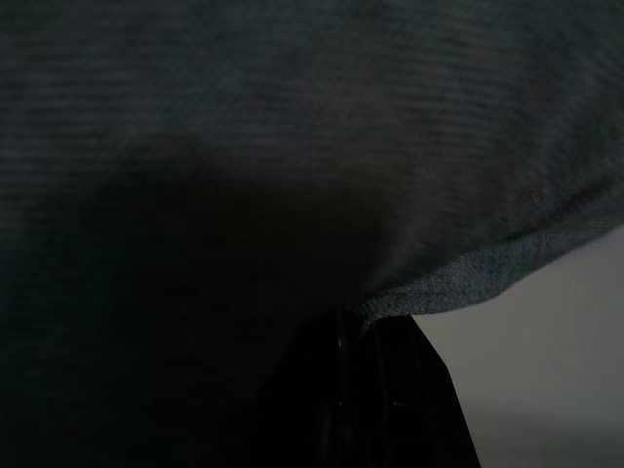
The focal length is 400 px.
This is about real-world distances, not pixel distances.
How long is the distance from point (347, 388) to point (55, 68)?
70 millimetres

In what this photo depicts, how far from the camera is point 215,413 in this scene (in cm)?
7.9

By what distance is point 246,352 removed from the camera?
7.7 centimetres

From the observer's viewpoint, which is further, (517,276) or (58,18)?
(517,276)

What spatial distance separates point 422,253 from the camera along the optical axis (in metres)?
0.077

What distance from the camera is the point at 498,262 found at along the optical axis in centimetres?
8.9

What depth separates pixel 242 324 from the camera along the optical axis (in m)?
0.075

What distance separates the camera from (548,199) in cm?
8.0

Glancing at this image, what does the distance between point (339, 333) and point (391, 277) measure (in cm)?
1.5

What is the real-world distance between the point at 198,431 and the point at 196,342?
0.020m

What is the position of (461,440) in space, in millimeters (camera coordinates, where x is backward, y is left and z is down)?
(-64, -24, 34)

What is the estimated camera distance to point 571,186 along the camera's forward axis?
78 mm

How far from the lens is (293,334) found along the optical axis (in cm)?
7.9

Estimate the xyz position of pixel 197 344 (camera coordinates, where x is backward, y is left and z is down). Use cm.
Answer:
(-7.5, 2.1, 2.2)

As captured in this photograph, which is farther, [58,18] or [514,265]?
[514,265]

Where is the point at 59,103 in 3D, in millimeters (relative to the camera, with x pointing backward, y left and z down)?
(-62, 39, -19)

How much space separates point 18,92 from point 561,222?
0.345ft

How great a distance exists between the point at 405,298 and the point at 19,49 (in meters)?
0.079

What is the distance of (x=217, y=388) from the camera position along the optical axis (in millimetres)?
78

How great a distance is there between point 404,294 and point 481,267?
20 mm
